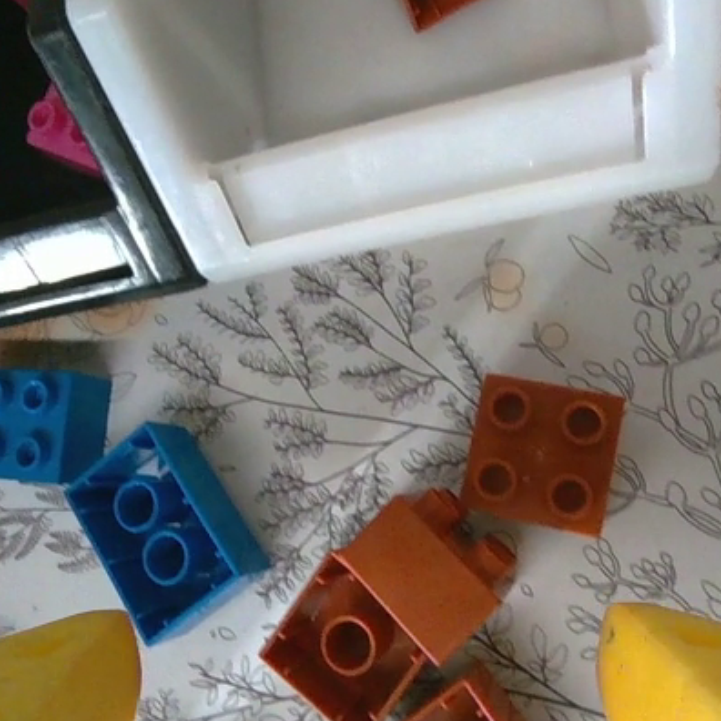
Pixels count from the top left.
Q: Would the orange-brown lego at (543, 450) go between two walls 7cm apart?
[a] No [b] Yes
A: b
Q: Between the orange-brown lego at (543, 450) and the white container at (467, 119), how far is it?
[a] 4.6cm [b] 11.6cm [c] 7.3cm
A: c
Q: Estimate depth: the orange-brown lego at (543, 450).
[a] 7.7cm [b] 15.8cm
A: b
